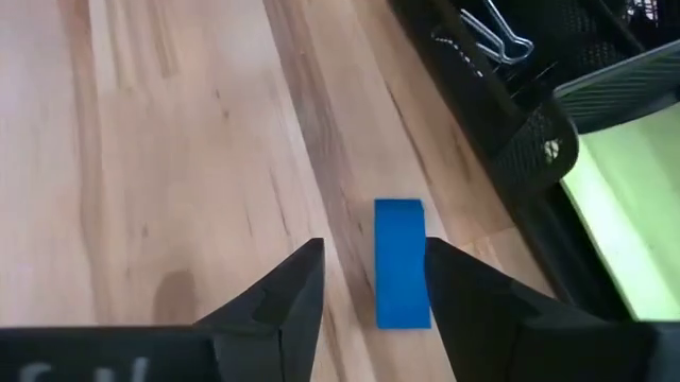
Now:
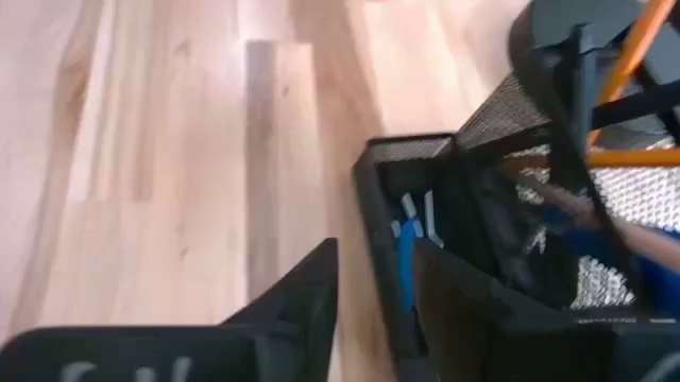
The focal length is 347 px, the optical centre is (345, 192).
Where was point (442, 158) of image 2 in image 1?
out of view
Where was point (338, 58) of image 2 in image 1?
out of view
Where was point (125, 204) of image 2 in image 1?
[155, 82]
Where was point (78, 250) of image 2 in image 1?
[121, 134]
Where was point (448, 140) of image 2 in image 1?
out of view
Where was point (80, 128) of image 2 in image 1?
[91, 25]
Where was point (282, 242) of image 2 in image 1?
[327, 81]
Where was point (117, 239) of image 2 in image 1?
[155, 115]
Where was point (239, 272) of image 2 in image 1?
[289, 119]
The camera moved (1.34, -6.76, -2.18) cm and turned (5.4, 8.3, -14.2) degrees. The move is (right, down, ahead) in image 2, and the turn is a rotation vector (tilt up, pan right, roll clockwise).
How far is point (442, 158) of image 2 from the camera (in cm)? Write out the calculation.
Same point in image 1: out of view, so can't triangulate
Depth ≈ 19.9 cm
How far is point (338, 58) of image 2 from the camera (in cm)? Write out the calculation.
Same point in image 1: out of view, so can't triangulate
Depth ≈ 24.3 cm
